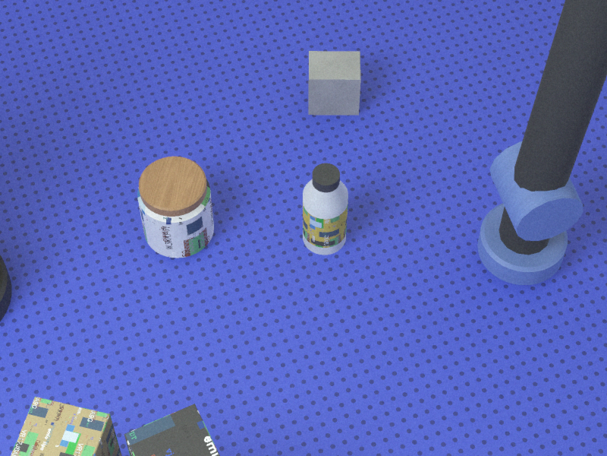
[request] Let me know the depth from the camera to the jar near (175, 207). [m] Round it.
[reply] Looking through the camera, the jar near (175, 207) is about 1.3 metres away.
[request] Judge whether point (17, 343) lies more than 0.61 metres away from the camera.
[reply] yes
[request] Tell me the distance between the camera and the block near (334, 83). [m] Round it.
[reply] The camera sees the block near (334, 83) at a depth of 1.5 metres.
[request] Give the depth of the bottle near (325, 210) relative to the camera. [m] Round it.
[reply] In camera coordinates, the bottle near (325, 210) has a depth of 1.4 metres.
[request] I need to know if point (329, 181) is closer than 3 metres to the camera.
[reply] yes
